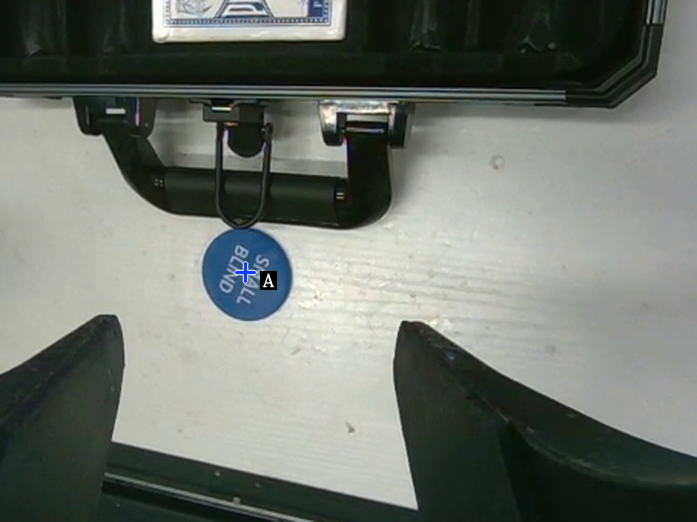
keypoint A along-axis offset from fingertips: 13.0 centimeters
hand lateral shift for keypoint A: 0.9 centimeters left
